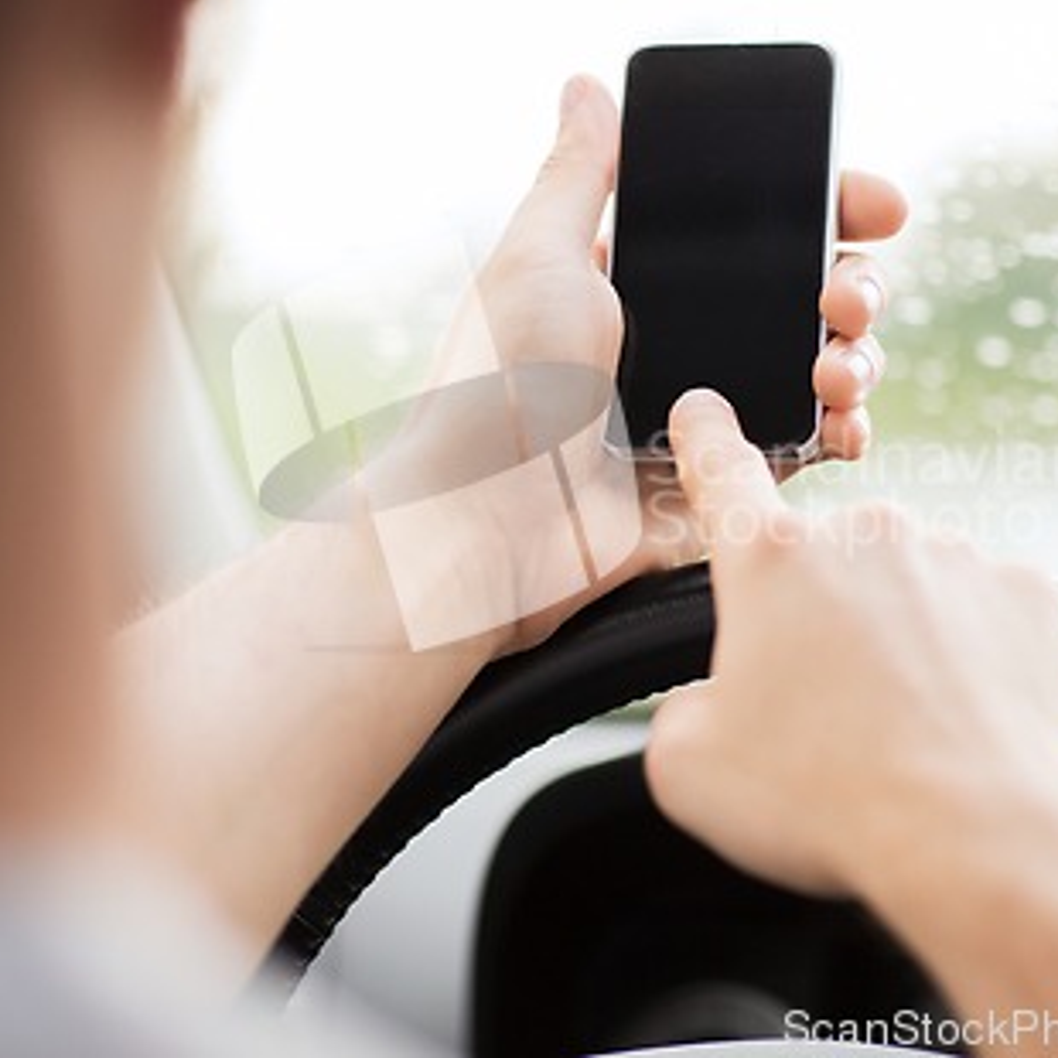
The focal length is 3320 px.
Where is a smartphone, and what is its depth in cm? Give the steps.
Pixel: (725, 237)
Endpoints: (663, 455), (735, 46)
Apparent span = √((735 - 663)² + (455 - 46)²) = 415 px
Physical span ≈ 12.2 cm
Depth = focal length × physical span / apparent span = 3320 × 12.2 / 415 = 97.6 cm
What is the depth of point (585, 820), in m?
1.116
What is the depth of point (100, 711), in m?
0.595
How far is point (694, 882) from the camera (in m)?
1.131
